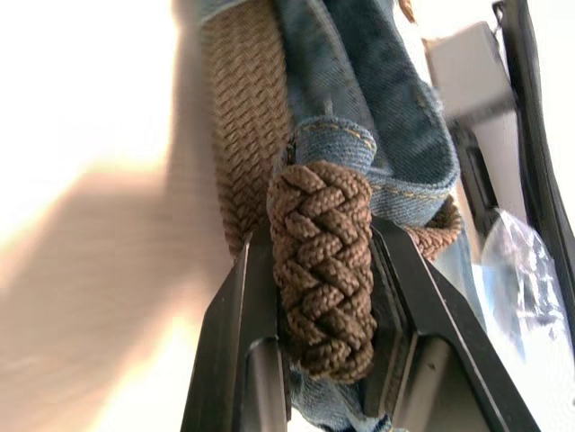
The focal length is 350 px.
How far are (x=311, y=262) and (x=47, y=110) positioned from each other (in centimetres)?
8.0

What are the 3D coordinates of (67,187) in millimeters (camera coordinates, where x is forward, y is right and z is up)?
(88, -55, 7)

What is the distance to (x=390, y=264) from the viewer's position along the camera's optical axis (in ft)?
0.222

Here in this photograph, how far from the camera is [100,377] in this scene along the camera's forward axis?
8.3cm

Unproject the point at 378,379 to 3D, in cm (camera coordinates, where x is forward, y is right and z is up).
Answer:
(6.4, 1.7, -3.0)

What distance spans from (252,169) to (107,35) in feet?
0.206

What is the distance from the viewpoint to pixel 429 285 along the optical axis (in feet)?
0.213

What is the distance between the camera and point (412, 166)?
0.359 ft

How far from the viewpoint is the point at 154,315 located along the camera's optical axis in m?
0.096

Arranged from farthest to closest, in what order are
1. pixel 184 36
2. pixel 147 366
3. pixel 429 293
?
pixel 184 36 > pixel 147 366 > pixel 429 293

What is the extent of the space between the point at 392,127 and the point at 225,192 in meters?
0.059

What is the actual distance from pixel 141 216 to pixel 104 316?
2.8cm

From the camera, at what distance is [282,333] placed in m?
0.060

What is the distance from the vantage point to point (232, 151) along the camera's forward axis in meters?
0.109

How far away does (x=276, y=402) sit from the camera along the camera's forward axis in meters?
0.064

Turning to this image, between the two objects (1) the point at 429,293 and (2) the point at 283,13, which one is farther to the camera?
(2) the point at 283,13

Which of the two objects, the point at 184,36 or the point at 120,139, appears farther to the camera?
the point at 184,36

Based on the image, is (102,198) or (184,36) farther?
(184,36)

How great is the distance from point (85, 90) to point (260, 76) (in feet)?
0.176

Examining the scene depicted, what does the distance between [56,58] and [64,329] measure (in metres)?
0.071

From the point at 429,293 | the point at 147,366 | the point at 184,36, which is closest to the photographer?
the point at 429,293

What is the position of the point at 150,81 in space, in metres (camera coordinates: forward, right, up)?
(0.115, -0.045, 0.043)

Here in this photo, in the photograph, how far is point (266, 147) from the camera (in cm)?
10.8
